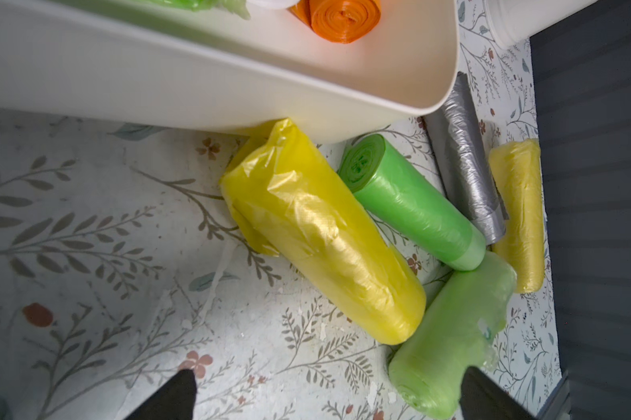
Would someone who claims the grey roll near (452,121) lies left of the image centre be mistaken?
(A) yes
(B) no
A
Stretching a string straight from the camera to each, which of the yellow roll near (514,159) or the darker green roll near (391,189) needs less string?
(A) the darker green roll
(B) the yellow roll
A
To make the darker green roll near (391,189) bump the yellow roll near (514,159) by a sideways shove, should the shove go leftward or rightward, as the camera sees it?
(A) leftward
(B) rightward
B
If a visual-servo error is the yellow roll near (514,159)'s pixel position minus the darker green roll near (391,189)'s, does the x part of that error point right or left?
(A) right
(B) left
A
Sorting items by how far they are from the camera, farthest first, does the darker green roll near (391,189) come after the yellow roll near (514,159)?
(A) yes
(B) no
A
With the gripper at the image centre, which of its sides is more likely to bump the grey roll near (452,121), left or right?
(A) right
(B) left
A
